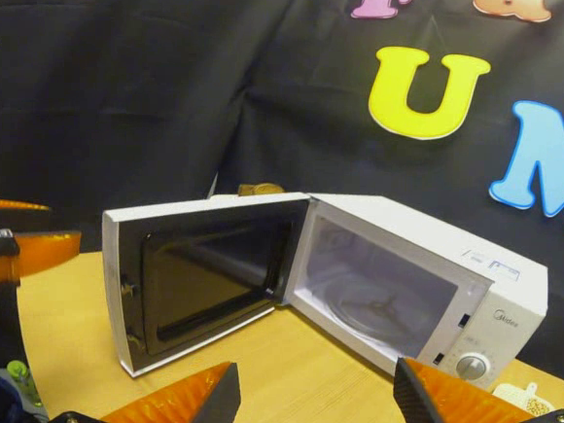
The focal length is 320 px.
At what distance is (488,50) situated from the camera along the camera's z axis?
0.597 m

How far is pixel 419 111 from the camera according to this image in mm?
761

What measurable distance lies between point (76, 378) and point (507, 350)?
518mm

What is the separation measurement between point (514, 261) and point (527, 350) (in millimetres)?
375

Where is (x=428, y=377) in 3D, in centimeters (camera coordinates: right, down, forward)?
(6.3, 8.3, 10.8)

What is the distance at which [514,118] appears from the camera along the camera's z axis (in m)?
0.566

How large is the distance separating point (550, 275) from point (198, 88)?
52.66 inches

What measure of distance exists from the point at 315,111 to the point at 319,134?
9.5 cm

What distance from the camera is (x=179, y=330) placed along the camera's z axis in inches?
14.30

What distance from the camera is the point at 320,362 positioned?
0.424m

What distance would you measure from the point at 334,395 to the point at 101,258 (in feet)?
1.753

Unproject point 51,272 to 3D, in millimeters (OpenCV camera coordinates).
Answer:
(-450, 118, 469)

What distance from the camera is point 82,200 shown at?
1.060 meters

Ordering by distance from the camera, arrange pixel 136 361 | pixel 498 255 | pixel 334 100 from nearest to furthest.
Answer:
1. pixel 136 361
2. pixel 498 255
3. pixel 334 100

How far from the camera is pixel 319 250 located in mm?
565

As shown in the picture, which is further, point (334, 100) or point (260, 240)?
point (334, 100)

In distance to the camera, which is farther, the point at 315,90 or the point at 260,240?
the point at 315,90

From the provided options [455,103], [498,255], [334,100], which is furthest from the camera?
[334,100]

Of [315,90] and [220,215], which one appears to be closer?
[220,215]

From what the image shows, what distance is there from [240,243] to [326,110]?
0.703 m

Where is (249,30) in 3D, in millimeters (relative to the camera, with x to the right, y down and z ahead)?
(-152, -835, 1066)

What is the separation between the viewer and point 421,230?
1.453 ft

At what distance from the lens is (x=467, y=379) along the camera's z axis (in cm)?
27.5
